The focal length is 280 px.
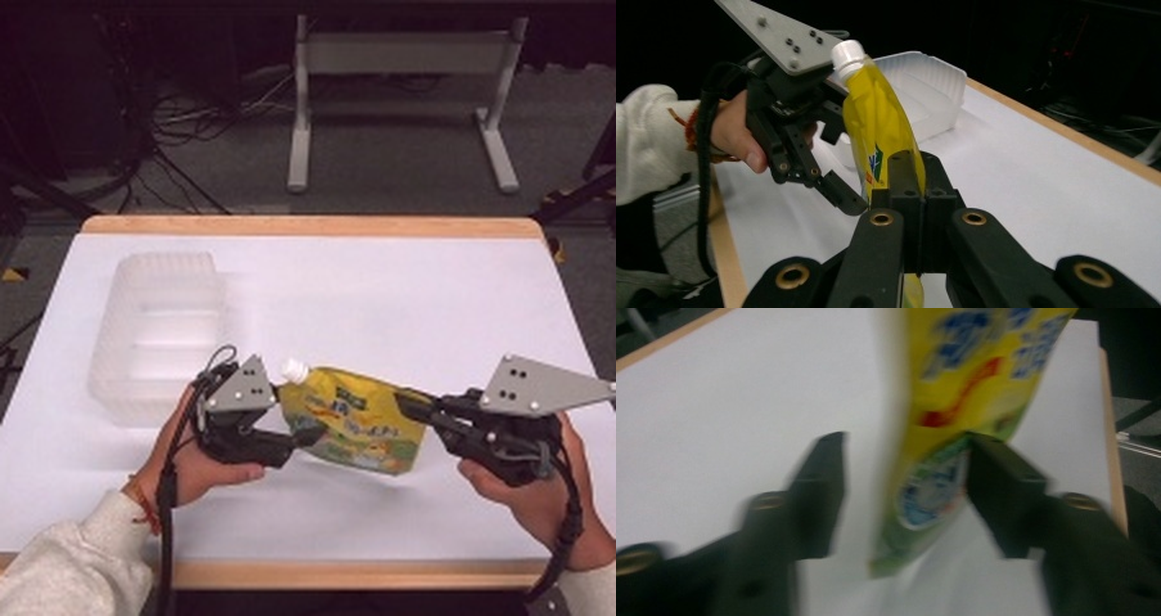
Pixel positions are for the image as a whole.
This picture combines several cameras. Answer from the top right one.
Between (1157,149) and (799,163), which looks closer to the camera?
(799,163)

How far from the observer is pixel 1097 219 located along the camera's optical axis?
0.341 meters

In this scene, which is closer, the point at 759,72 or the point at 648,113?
the point at 759,72

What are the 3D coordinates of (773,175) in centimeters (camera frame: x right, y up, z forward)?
(-8.6, -1.6, 20.9)

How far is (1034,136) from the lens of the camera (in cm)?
47.5

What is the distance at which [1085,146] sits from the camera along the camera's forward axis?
47.3 centimetres

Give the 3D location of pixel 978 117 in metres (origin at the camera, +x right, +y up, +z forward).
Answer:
(0.169, 0.067, 0.517)

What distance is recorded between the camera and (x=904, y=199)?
7.8 centimetres

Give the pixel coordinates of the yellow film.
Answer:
(879,121)

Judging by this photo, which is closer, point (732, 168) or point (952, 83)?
point (732, 168)

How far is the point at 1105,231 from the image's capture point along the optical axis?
1.073 feet

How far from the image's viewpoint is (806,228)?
317 millimetres

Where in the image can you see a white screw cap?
[847, 54]

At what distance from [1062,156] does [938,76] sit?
0.237 meters

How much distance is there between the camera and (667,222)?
1223 mm

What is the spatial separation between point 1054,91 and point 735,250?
7.070ft

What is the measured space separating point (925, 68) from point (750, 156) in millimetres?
376

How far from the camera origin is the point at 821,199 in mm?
351

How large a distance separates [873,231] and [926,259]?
1.03 inches
